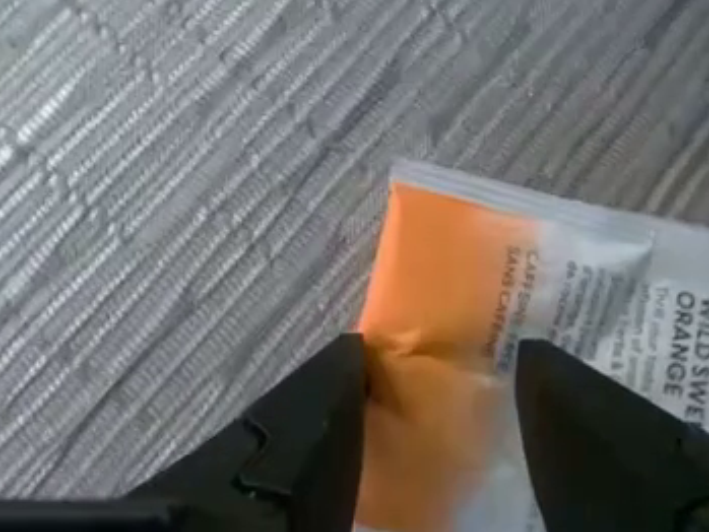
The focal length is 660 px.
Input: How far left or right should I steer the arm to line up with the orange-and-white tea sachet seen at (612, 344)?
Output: Right by 1.1 in.
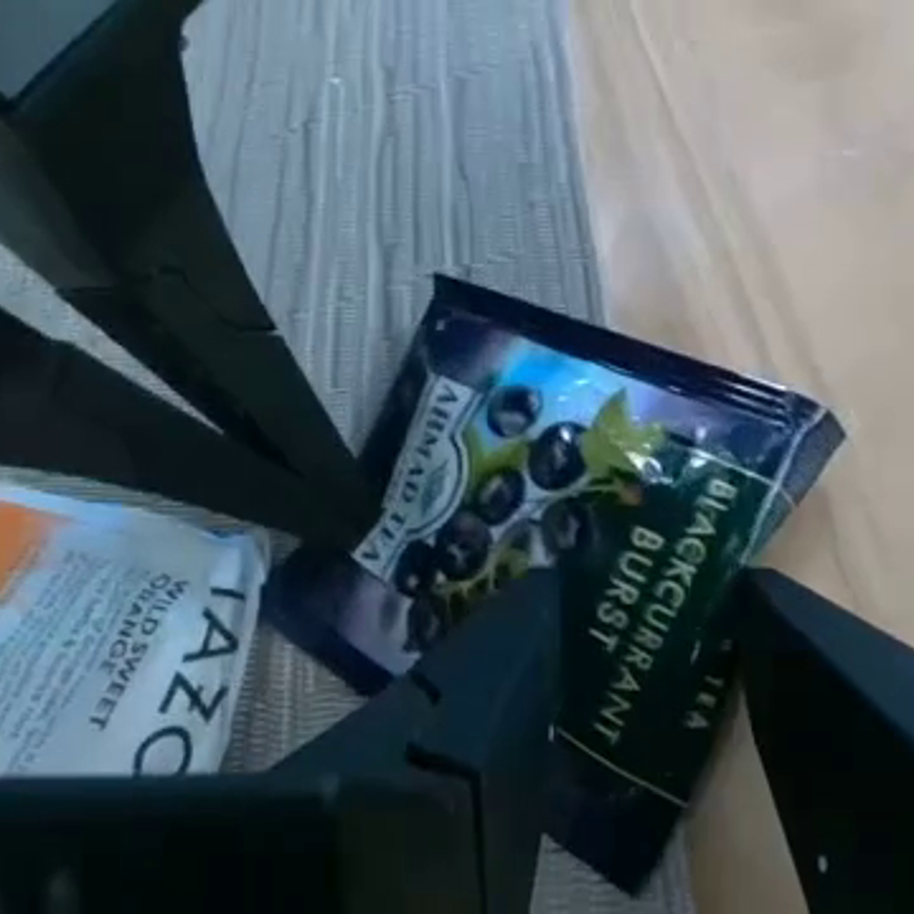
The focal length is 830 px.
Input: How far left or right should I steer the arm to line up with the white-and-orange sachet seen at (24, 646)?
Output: Left by 4.3 in.
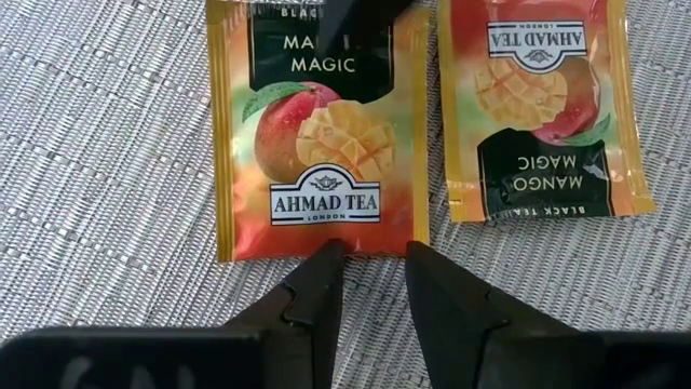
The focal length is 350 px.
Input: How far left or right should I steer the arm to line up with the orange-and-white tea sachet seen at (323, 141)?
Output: Left by 0.7 in.
